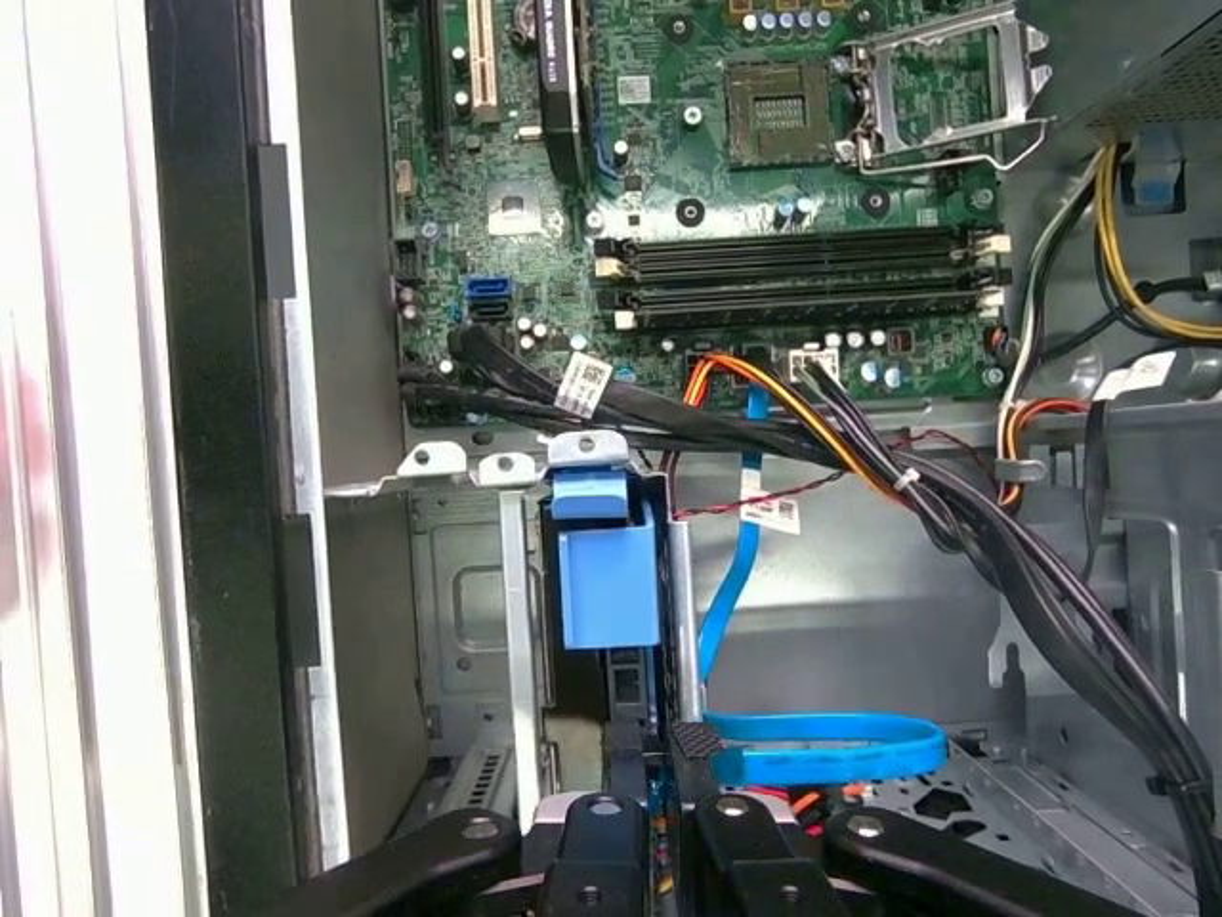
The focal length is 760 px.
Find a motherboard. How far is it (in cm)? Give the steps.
Location: (631, 186)
Edges: (394, 200), (997, 200)
Size in the image = 997 - 394 = 603 px
Real size ~ 24.1 cm
Distance from the camera = focal length * real size / size in the image = 760 * 24.1 / 603 = 30.4 cm
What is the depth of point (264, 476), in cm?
14.9
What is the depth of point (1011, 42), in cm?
28.1
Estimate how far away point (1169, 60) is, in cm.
22.8
